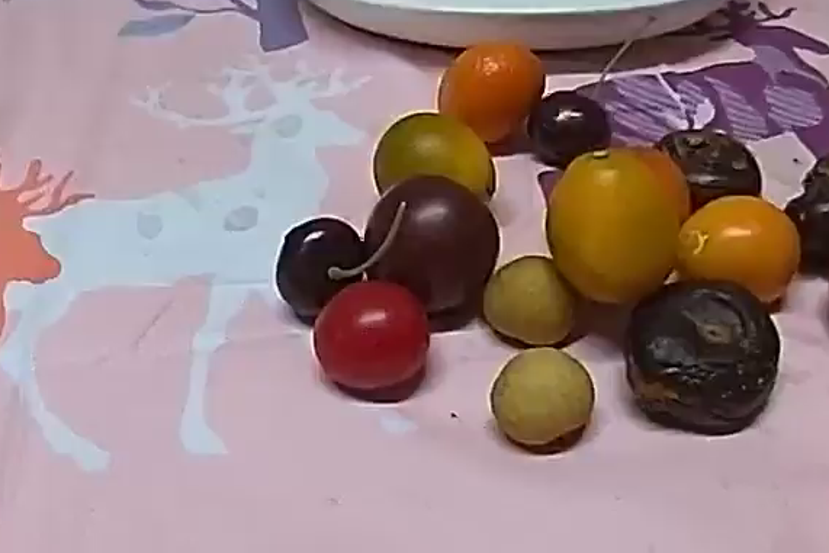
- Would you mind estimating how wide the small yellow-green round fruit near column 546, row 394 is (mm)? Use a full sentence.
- A gripper closing on the small yellow-green round fruit near column 546, row 394 needs an opening of about 26 millimeters.
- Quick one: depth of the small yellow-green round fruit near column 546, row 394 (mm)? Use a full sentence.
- The small yellow-green round fruit near column 546, row 394 is at a depth of 222 millimeters.
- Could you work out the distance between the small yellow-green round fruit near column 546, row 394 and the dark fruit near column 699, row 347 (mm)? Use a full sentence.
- A string stretched from the small yellow-green round fruit near column 546, row 394 to the dark fruit near column 699, row 347 would measure 43 millimeters.
